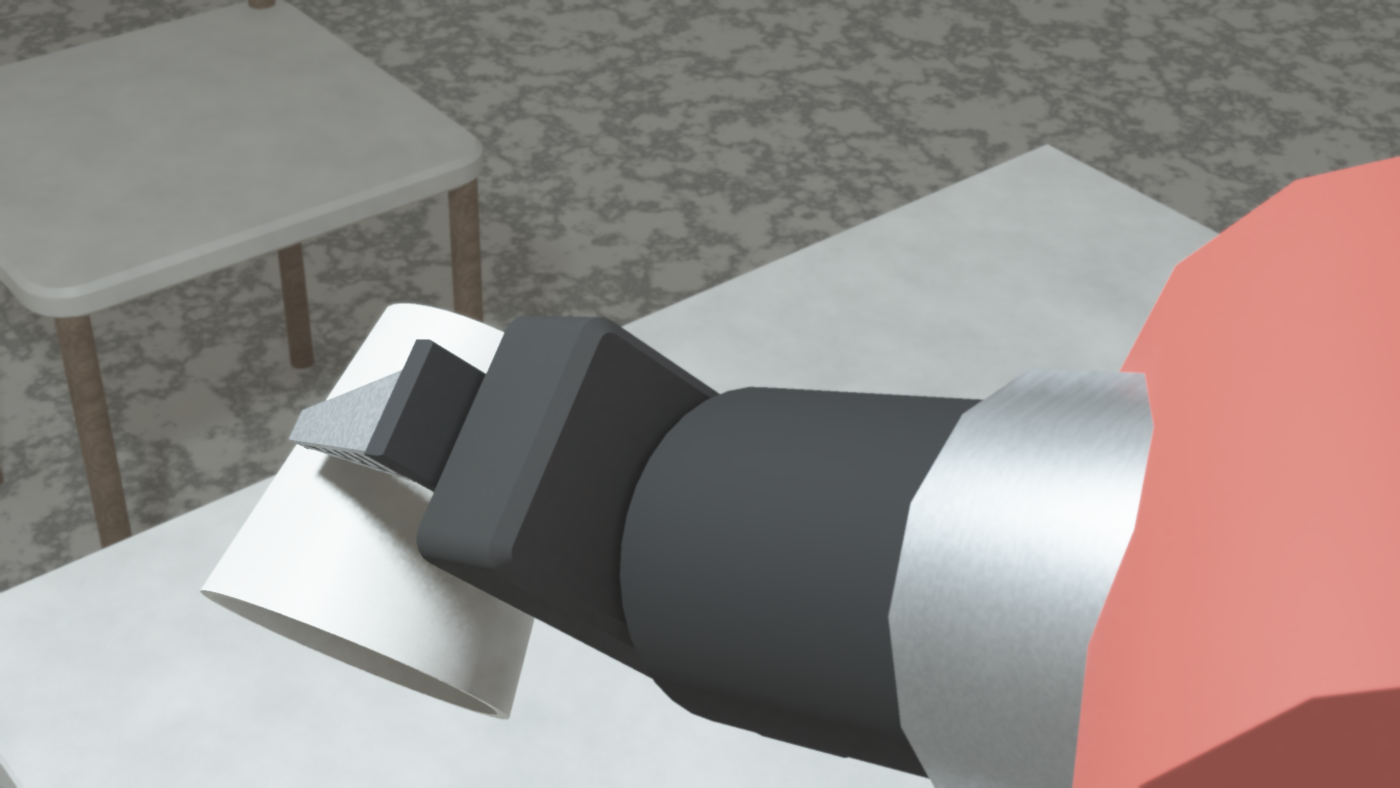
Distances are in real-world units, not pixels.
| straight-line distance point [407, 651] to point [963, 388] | 27.5 inches |
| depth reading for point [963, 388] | 41.7 inches |
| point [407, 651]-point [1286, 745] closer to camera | point [1286, 745] |
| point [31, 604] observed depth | 35.0 inches |
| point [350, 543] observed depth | 15.8 inches |
